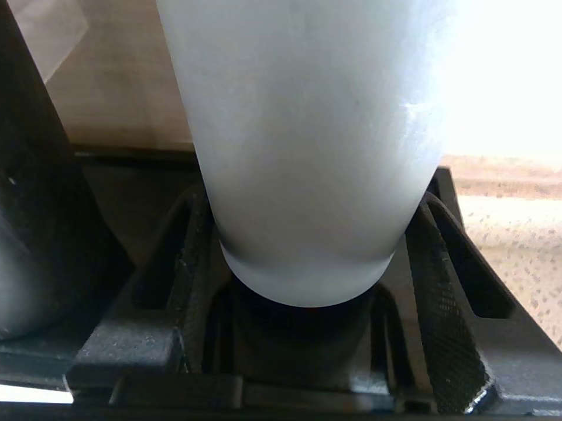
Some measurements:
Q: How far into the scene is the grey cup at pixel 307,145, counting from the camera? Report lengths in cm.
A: 5.2 cm.
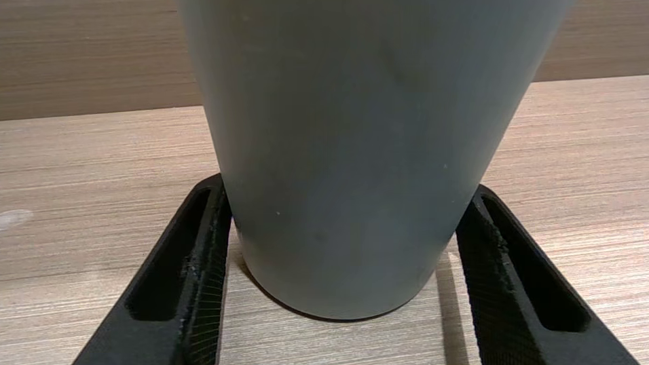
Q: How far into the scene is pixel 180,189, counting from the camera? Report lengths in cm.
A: 15.7 cm.
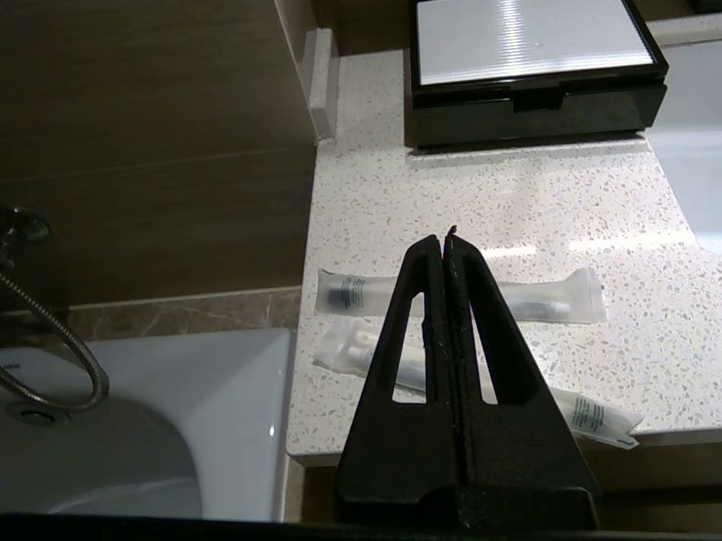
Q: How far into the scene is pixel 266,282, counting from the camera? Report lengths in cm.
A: 72.9 cm.
